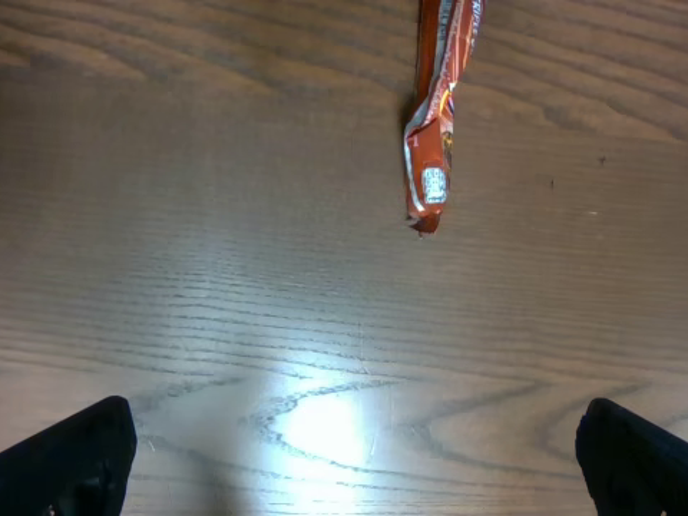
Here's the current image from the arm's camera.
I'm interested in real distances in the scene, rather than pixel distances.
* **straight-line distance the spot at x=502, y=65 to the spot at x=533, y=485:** 31.1cm
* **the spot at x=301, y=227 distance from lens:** 29.3cm
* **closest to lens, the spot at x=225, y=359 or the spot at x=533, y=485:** the spot at x=225, y=359
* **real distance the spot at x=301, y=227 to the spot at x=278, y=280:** 3.7cm
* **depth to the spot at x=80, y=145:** 26.8cm
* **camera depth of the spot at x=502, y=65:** 28.3cm
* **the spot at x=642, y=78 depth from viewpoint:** 29.5cm
